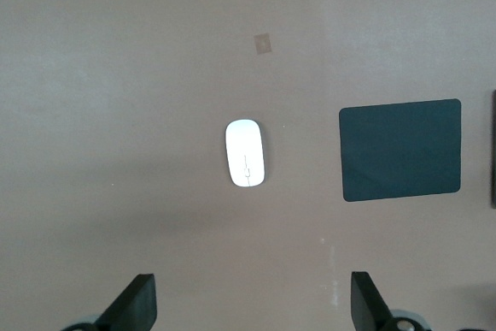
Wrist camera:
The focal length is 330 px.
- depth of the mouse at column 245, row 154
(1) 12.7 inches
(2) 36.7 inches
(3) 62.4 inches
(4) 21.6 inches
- 4
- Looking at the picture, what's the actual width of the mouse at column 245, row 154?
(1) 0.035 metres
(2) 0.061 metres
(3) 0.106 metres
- 2
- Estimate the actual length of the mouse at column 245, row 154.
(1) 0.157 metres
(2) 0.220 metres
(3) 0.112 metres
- 3
